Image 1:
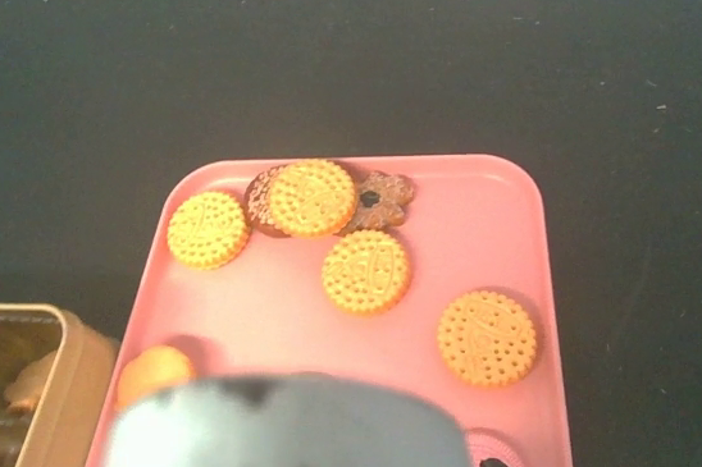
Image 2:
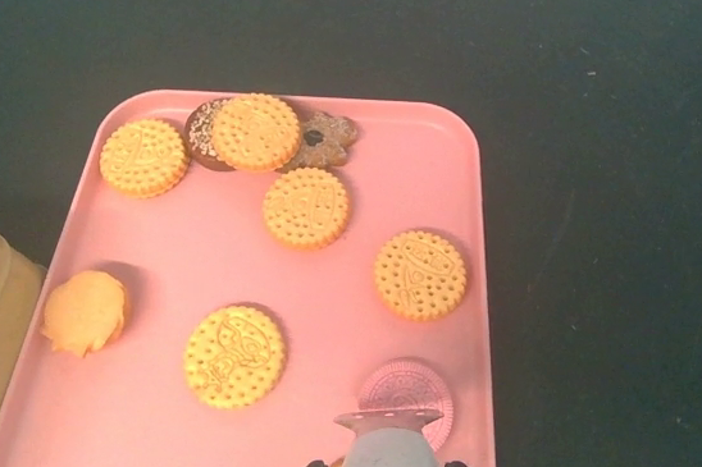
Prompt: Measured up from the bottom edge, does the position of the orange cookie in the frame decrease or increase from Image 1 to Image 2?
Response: increase

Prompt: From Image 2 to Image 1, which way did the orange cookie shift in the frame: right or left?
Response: right

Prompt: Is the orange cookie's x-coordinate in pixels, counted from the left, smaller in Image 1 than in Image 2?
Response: no

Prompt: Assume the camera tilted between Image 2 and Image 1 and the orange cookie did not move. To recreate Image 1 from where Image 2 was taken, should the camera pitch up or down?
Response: up

